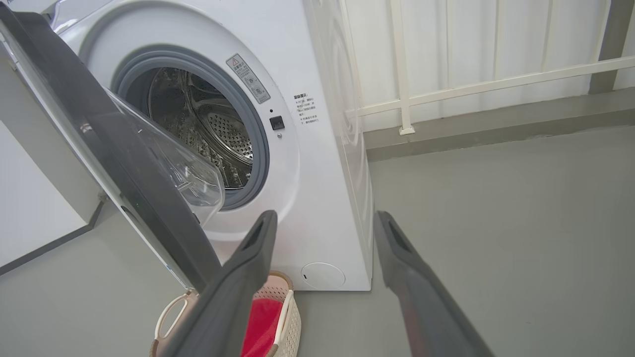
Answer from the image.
Of the surface at <285, 341> and the perforated steel drum at <208, 129>, which has the smaller depth?
Answer:
the surface at <285, 341>
please estimate depth for the surface at <392, 158>
A rough figure will do.
Answer:
110 centimeters
closer to camera: the surface at <314, 293> or the surface at <470, 69>?
Answer:
the surface at <314, 293>
Does the surface at <241, 78> appear deeper in the image than the surface at <64, 249>? Write 1 for yes and 0 for no.
Answer:
0
What's the depth to the surface at <555, 101>? A rough figure will do.
Answer:
98 centimeters
